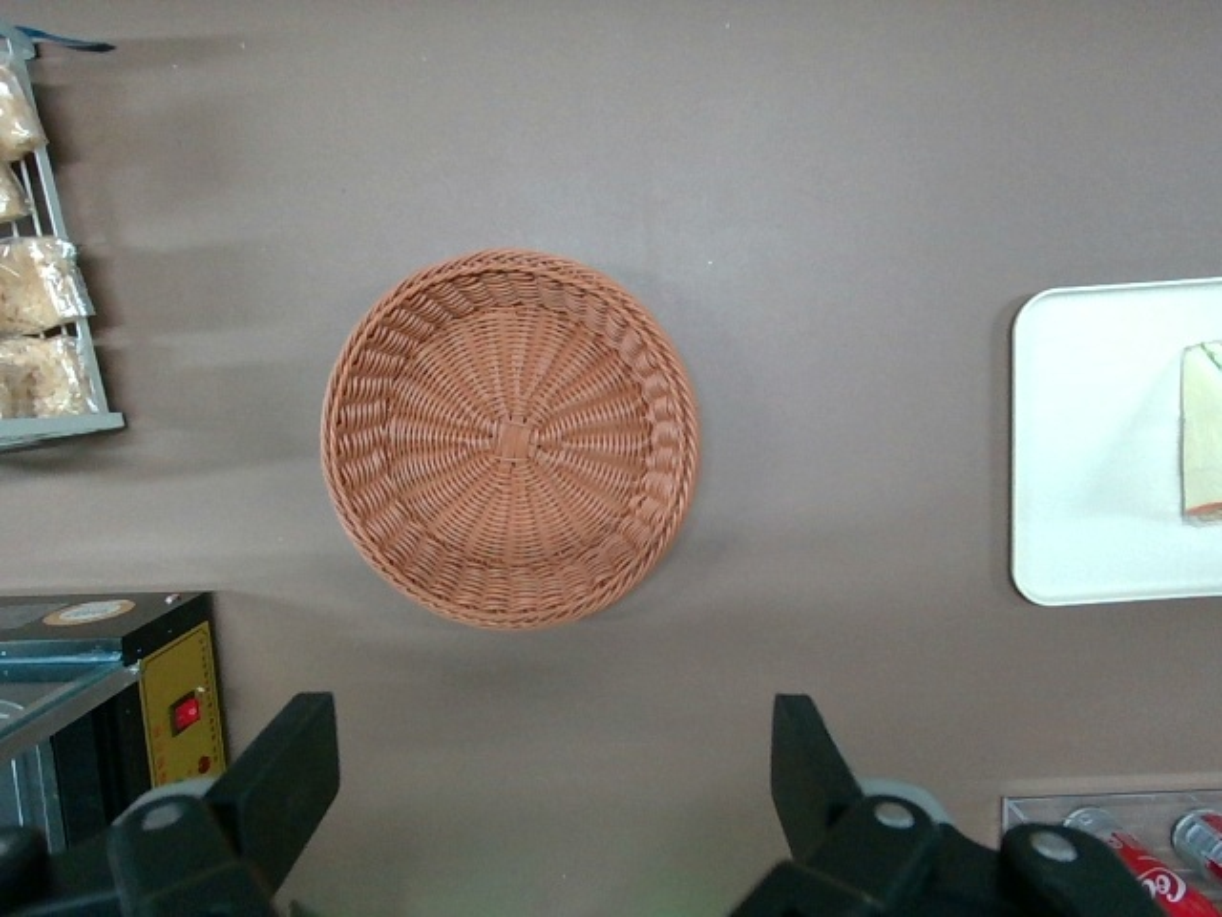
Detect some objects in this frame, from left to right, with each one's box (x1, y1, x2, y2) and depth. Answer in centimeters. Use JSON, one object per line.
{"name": "packaged bread", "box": [0, 237, 92, 334], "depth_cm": 57.3}
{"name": "packaged bread", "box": [0, 336, 97, 418], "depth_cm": 58.5}
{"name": "black yellow machine", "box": [0, 592, 227, 852], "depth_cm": 51.9}
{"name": "round wicker basket", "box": [323, 250, 699, 629], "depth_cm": 61.4}
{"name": "white rectangular tray", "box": [1012, 279, 1222, 606], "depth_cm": 61.8}

